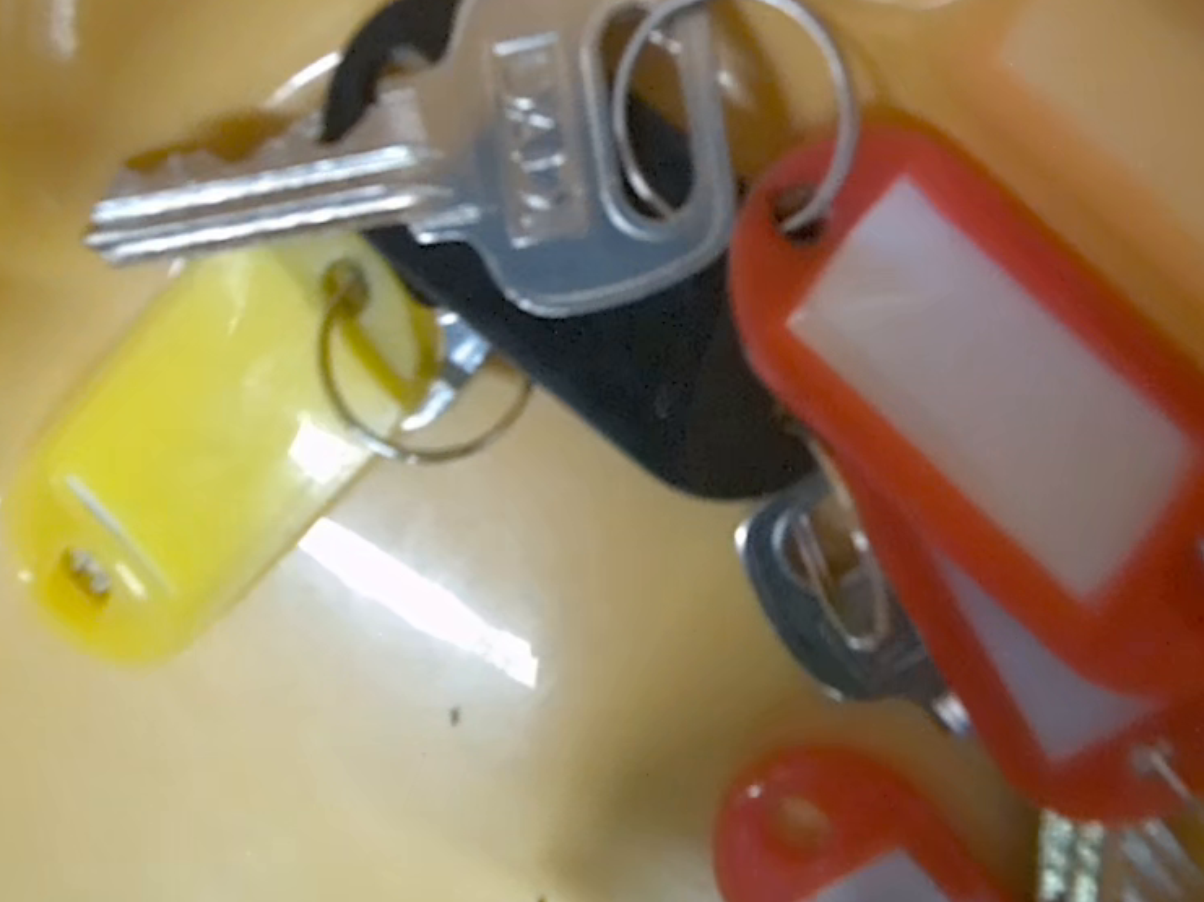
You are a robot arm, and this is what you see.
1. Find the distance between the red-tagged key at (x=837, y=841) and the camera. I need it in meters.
0.095 m.
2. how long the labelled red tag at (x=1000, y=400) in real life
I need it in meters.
0.046 m.
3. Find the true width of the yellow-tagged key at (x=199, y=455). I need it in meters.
0.021 m.
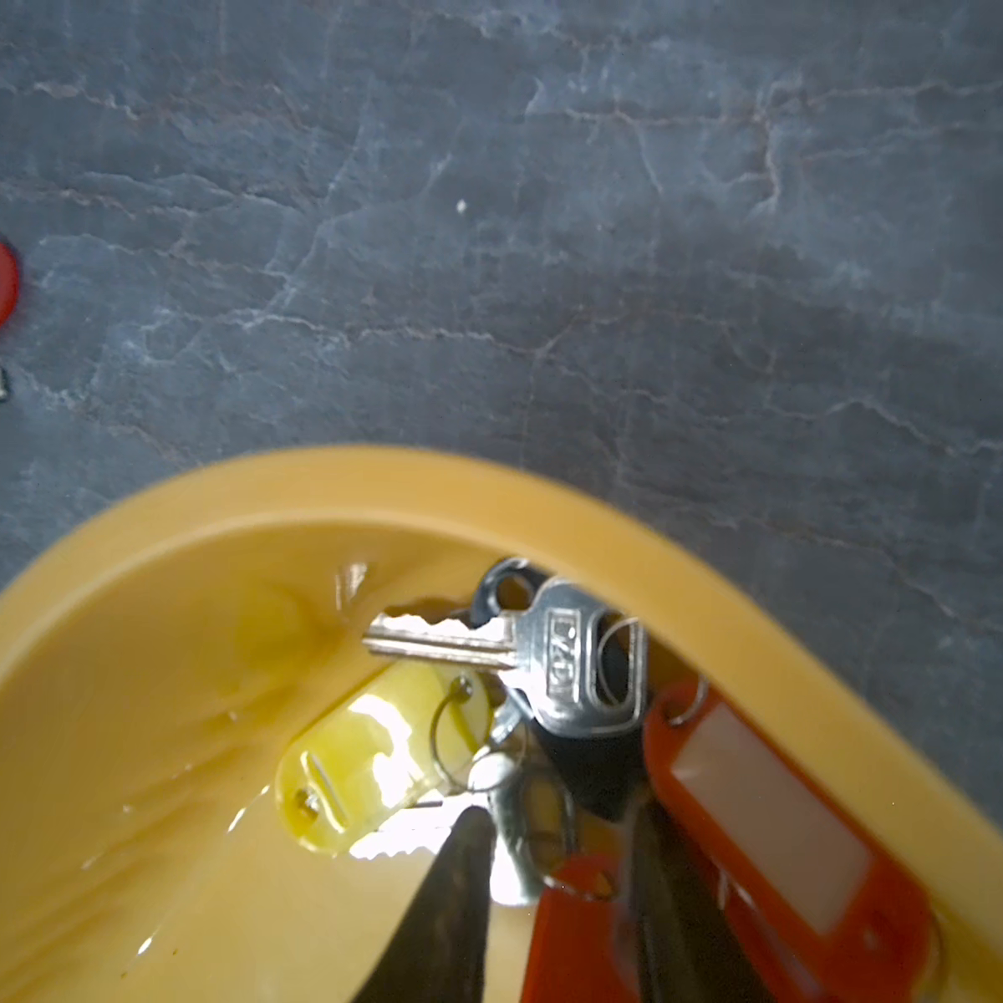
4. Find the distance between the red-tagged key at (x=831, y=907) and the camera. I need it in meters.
0.085 m.
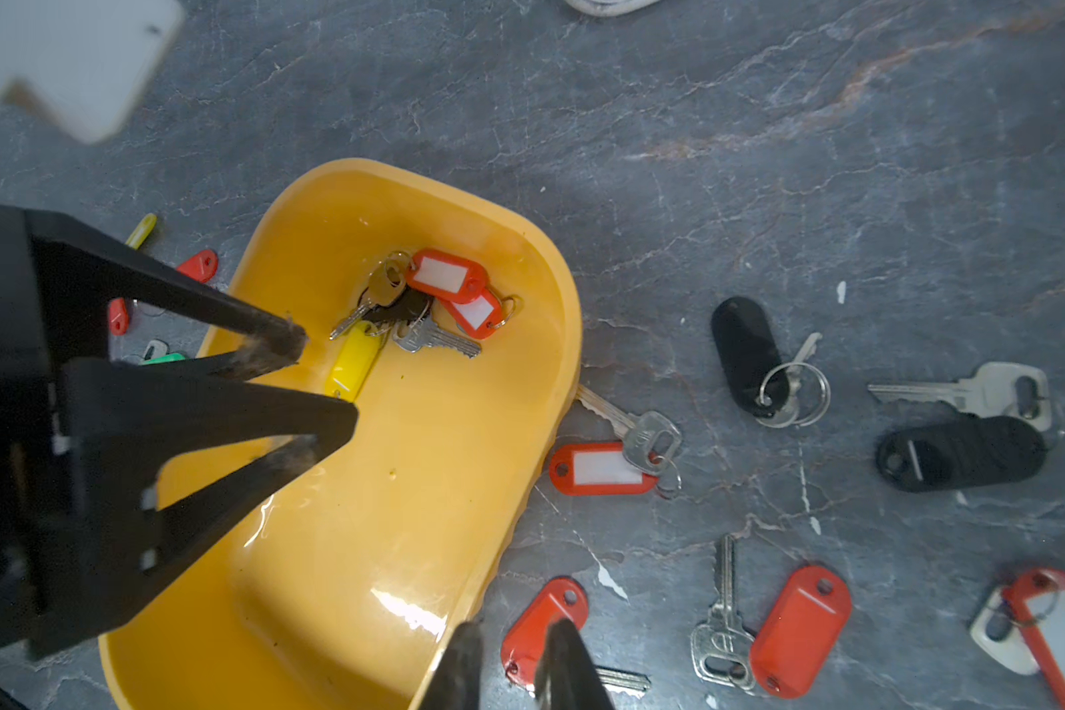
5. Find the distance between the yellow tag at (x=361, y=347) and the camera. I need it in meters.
0.251 m.
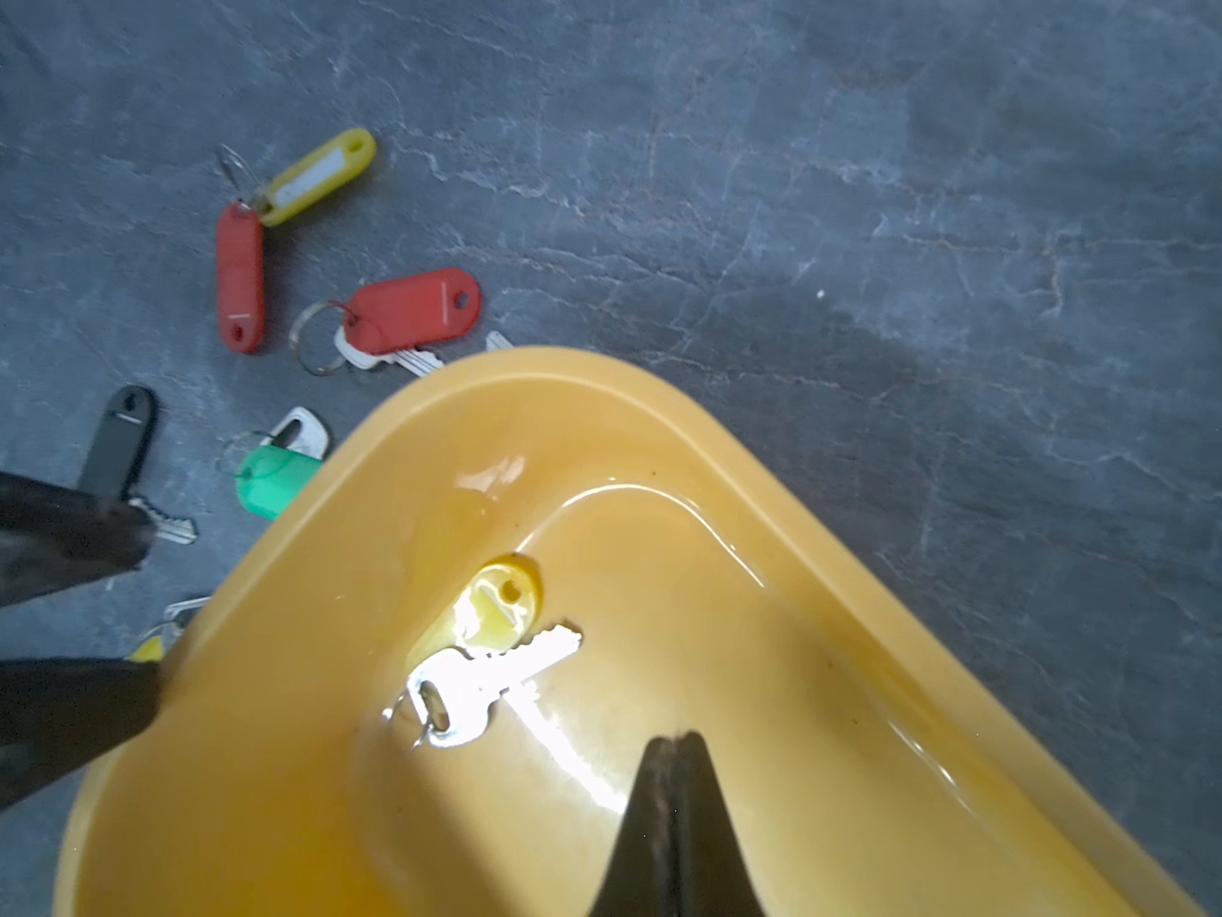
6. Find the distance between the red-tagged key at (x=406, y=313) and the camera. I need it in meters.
0.169 m.
